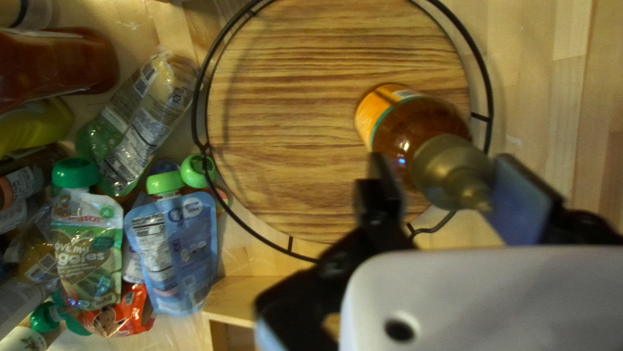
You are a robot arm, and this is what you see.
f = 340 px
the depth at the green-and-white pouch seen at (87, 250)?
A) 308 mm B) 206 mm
A) 308 mm
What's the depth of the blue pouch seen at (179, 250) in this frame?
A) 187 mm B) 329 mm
B) 329 mm
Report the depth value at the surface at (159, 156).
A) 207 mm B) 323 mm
B) 323 mm
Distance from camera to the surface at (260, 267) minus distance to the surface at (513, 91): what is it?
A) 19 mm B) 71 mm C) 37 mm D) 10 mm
B) 71 mm
